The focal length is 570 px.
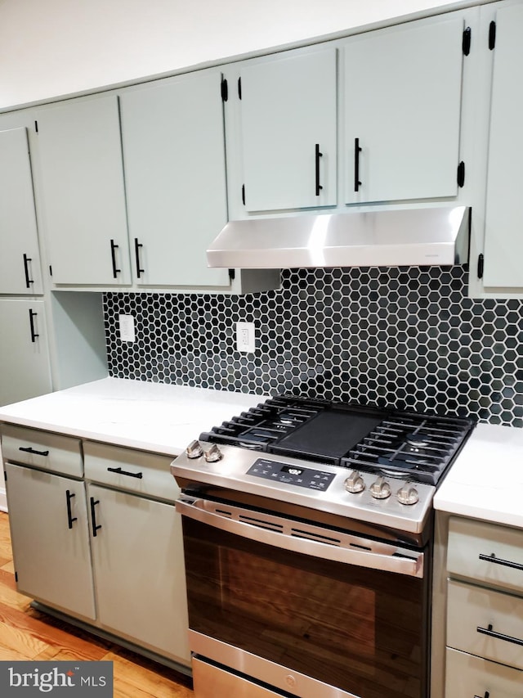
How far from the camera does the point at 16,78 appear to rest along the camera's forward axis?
122 inches

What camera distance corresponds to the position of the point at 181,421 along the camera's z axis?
2.23 meters

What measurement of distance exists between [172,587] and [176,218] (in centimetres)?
139

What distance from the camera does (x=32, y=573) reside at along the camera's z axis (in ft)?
8.29

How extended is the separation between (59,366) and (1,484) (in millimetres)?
1279

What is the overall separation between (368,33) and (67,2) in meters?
1.86

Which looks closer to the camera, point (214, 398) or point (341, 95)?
point (341, 95)

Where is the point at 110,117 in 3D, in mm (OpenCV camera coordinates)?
(-615, -944, 2328)

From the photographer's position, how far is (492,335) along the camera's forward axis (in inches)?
78.2

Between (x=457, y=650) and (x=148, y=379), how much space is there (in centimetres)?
185

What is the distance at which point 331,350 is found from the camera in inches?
91.1

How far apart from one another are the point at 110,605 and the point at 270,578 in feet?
2.86

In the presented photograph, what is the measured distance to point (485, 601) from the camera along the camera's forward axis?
1488 mm

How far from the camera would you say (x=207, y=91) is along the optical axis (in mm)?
2066

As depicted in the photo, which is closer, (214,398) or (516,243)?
(516,243)

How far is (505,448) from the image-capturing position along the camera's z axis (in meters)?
1.82

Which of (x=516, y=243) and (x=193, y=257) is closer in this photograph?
(x=516, y=243)

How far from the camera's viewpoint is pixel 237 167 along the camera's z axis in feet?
6.79

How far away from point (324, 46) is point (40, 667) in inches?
96.2

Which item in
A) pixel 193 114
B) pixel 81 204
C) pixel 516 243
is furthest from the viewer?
pixel 81 204

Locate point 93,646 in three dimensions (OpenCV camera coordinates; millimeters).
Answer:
(-702, 1240, 2385)

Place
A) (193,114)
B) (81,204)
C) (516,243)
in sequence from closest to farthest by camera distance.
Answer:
(516,243) < (193,114) < (81,204)

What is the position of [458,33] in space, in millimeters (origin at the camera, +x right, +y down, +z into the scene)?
(558, -892, 1614)
